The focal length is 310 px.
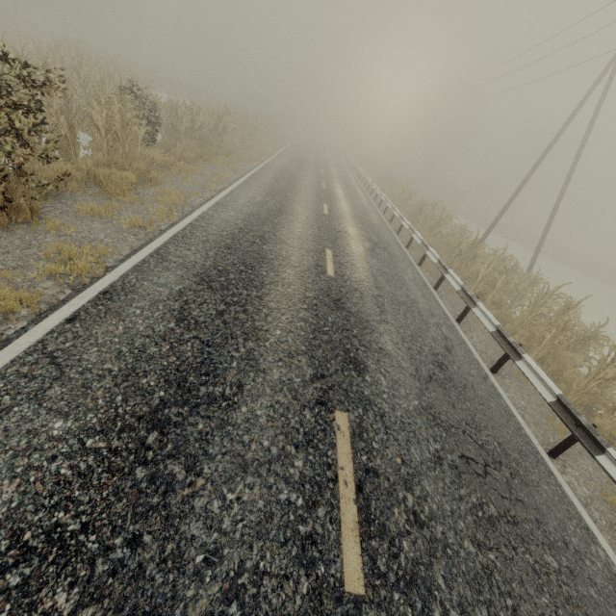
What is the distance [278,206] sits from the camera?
1091 centimetres

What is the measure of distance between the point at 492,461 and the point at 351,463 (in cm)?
230

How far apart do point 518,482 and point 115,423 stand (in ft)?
16.2

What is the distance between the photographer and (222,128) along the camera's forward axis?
16.4 metres

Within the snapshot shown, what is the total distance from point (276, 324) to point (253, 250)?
2.73m

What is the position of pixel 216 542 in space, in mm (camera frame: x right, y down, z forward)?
(-707, 1803, 2369)

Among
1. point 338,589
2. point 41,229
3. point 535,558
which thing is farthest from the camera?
point 41,229

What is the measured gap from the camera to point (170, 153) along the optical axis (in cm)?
1166

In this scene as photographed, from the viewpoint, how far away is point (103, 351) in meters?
3.48

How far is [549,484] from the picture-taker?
4.38 m

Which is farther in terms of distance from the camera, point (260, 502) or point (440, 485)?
point (440, 485)

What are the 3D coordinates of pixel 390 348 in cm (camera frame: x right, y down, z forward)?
(151, 75, 566)

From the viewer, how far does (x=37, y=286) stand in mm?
4191

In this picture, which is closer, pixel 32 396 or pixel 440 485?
pixel 32 396

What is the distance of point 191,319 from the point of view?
4.42 metres

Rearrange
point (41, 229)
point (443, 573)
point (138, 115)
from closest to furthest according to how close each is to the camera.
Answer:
point (443, 573)
point (41, 229)
point (138, 115)

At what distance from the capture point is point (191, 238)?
6.60 metres

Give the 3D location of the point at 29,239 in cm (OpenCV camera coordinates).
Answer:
(-447, -110, 495)

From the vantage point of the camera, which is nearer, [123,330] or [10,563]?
[10,563]

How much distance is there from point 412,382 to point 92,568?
4.37 m
